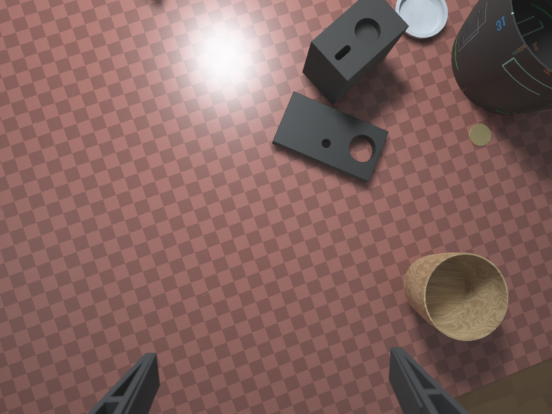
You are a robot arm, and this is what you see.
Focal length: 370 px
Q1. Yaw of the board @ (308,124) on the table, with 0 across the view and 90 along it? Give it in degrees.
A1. approximately 23°

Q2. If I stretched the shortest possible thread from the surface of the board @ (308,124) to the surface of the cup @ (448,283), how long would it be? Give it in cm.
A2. approximately 9.7 cm

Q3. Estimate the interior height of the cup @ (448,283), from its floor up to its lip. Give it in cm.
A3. approximately 5.8 cm

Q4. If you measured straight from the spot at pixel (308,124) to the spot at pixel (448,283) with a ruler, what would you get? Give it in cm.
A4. approximately 22.6 cm

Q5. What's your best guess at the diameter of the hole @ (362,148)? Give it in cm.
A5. approximately 2.9 cm

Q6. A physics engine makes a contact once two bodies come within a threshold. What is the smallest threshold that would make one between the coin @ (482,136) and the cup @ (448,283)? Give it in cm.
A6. approximately 12.8 cm

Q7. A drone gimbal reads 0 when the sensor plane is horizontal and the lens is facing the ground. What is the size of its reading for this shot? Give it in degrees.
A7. approximately 4°

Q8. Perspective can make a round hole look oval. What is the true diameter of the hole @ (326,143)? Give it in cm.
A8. approximately 1.0 cm

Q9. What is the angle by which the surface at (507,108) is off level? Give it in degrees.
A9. approximately 81°

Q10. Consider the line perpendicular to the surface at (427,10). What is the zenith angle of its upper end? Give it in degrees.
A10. approximately 0°

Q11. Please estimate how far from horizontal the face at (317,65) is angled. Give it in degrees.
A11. approximately 90°

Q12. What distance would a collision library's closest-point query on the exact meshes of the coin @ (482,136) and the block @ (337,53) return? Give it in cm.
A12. approximately 12.4 cm

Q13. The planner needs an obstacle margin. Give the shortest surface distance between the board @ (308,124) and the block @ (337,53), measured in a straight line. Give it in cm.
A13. approximately 0.7 cm

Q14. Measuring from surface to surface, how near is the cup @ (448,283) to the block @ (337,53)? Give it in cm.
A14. approximately 18.5 cm

